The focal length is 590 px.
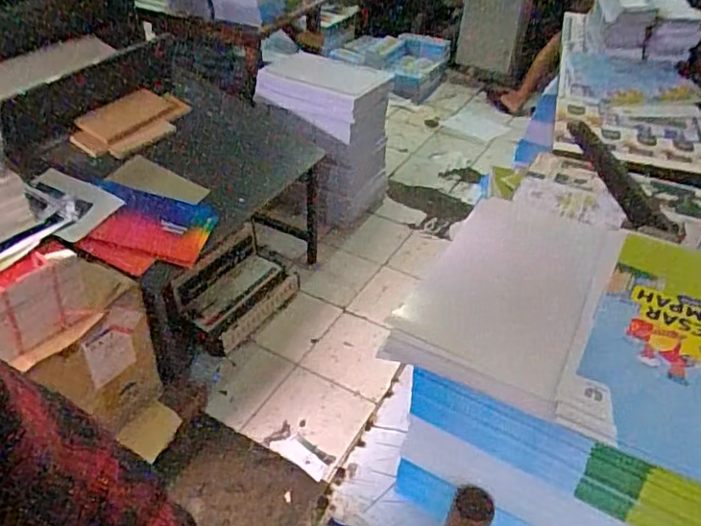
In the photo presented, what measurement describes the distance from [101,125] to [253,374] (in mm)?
927

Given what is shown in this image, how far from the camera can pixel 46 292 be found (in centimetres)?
124.0

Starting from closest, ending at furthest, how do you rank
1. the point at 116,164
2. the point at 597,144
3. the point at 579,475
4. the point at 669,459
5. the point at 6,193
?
the point at 669,459, the point at 579,475, the point at 6,193, the point at 597,144, the point at 116,164

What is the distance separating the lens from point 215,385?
6.224ft

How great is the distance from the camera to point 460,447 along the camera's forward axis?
1.914ft

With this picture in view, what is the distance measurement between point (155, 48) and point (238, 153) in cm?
61.2

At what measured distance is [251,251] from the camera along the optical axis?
226.6cm

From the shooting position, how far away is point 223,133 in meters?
2.368

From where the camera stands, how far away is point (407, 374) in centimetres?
82.9

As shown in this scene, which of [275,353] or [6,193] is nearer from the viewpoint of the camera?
[6,193]

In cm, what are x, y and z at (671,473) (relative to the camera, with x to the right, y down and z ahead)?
(24.6, 16.2, 45.6)

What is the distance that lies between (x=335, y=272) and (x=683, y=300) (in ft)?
6.192

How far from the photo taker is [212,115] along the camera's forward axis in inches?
94.18

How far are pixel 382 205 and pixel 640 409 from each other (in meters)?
2.456

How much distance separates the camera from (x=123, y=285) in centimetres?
143.6

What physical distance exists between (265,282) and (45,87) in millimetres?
957

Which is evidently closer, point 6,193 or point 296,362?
point 6,193

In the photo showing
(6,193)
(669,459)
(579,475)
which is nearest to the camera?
(669,459)

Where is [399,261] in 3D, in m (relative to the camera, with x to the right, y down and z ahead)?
(0.208, -0.006, 2.496)

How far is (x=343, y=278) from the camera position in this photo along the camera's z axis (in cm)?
241.7

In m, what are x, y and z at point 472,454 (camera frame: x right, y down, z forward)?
(0.119, 0.187, 0.579)

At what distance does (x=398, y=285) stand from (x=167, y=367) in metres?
0.942

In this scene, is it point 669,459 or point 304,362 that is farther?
point 304,362
